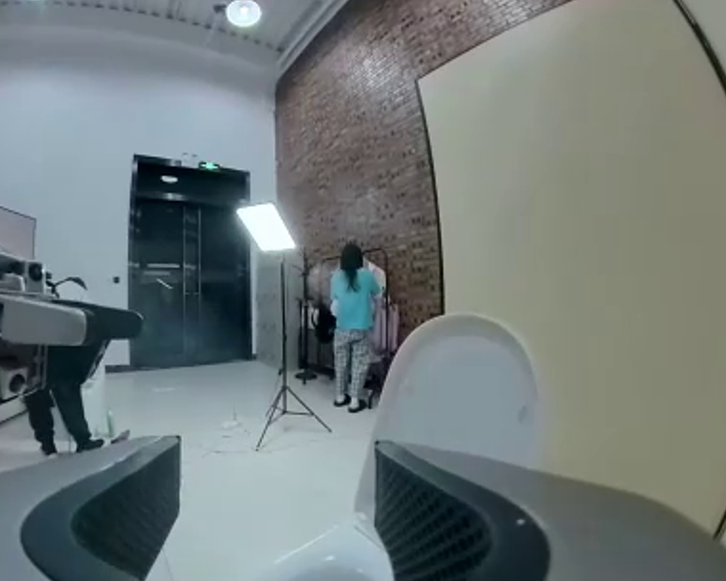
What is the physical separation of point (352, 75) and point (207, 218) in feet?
9.328

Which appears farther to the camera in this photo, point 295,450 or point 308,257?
point 308,257

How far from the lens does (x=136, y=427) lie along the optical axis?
5.213 feet

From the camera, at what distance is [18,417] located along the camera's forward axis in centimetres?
111.5

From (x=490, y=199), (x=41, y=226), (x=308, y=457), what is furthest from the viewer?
(x=41, y=226)

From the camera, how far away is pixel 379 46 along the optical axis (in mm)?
2938

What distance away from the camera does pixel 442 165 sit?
924mm

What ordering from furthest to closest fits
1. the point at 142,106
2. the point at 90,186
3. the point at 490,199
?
the point at 142,106, the point at 90,186, the point at 490,199

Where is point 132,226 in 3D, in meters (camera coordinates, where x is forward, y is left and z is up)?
(3.042, 3.024, 0.925)

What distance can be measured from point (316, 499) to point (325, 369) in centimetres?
232.6

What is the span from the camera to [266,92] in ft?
14.991

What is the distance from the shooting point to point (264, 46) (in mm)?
4351

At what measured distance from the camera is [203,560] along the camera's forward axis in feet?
2.330

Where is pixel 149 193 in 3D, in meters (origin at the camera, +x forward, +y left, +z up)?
(3.222, 2.887, 1.427)

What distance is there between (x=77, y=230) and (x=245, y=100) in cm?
352.0

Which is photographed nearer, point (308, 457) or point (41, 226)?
point (308, 457)

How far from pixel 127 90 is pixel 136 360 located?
4062 mm

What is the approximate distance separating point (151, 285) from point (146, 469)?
4.221 meters

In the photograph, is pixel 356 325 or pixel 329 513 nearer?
pixel 329 513

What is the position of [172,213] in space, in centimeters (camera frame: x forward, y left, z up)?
(346.3, 264.0, 116.2)

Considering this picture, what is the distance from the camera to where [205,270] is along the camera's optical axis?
12.501ft

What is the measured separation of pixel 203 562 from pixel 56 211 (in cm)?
418.4

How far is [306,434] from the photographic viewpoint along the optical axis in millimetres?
1956
